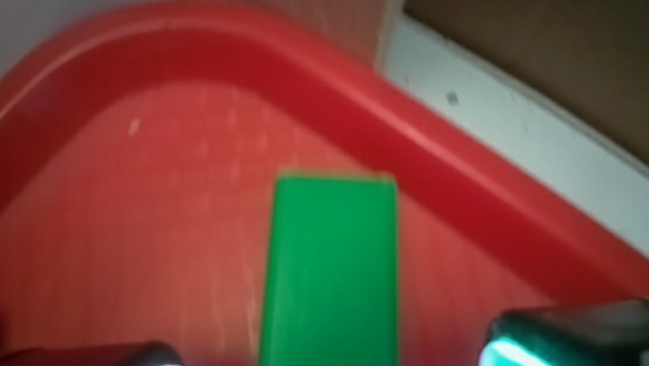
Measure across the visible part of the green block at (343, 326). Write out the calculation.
True size ≈ 3.0 cm
Edge pixels: (262, 326), (397, 326)
Apparent size = 397 − 262 = 135 px
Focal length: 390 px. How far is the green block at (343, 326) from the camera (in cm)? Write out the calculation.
Depth = focal length × true size / apparent size = 390 × 3.0 / 135 = 8.7 cm
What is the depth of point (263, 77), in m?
0.109
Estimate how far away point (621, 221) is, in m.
0.117
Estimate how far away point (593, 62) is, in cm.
10.8
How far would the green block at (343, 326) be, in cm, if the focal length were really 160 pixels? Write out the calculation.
Depth = focal length × true size / apparent size = 160 × 3.0 / 135 = 3.6 cm
